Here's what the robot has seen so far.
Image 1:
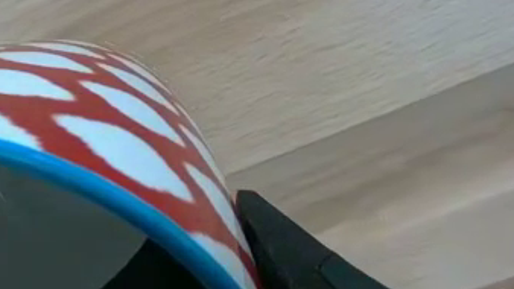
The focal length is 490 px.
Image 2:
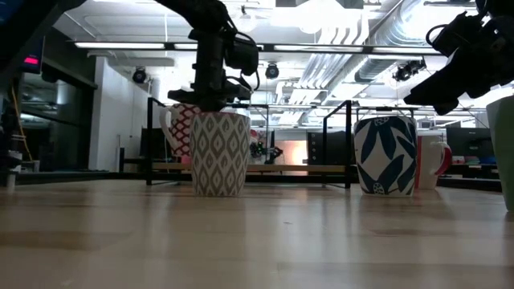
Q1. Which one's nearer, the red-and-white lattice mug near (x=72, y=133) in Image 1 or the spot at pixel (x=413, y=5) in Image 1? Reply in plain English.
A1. It looks like the red-and-white lattice mug near (x=72, y=133) in Image 1 is nearer.

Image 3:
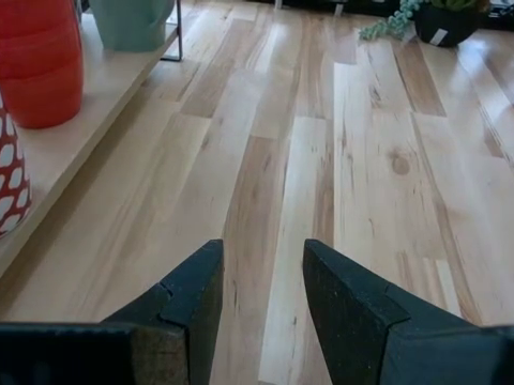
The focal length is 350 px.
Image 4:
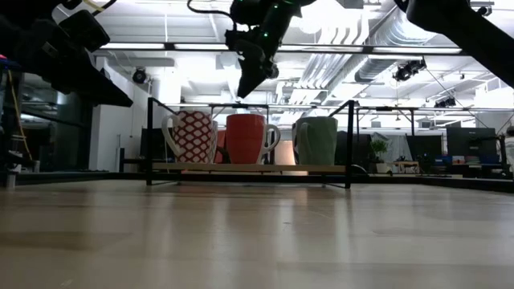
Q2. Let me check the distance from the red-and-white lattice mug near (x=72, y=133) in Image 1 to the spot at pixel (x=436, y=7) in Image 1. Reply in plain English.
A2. Straight line: 12.9 cm.

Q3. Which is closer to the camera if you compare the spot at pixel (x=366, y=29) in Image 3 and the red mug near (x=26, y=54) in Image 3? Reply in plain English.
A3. The closer one is the red mug near (x=26, y=54) in Image 3.

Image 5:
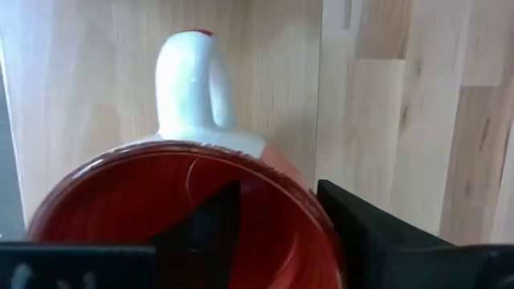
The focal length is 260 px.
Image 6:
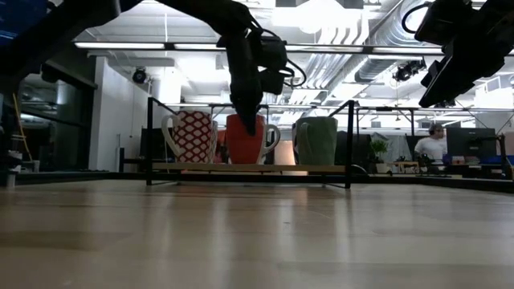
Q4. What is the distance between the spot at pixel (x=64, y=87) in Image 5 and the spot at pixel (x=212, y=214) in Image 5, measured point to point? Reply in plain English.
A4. My estimate is 15.3 cm.

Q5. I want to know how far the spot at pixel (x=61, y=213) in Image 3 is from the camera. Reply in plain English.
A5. 26.9 cm.

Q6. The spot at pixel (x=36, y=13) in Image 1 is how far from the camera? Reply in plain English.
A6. About 14.5 cm from the camera.

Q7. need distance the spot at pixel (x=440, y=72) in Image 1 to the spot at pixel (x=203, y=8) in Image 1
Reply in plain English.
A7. It comes to 7.8 cm.

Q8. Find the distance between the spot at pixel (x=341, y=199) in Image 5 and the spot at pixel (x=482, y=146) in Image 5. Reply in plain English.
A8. Looks like 19.5 cm.

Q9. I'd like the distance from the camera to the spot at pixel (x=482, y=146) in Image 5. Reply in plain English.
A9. Around 20.5 cm.

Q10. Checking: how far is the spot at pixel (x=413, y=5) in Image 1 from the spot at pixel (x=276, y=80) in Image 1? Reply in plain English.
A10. It's about 4.7 cm.

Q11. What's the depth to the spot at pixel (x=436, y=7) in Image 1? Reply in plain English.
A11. Roughly 15.8 cm.

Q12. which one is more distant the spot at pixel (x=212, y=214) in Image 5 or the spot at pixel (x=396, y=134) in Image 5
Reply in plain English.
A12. It's the spot at pixel (x=396, y=134) in Image 5.

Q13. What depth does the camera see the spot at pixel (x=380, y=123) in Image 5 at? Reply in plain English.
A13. Approximately 20.5 cm.

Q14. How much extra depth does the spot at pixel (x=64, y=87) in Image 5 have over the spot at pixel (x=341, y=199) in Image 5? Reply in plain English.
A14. Looks like 7.8 cm.

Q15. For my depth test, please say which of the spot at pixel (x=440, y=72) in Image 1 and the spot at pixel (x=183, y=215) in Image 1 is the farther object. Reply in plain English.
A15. The spot at pixel (x=440, y=72) in Image 1, it's more distant.

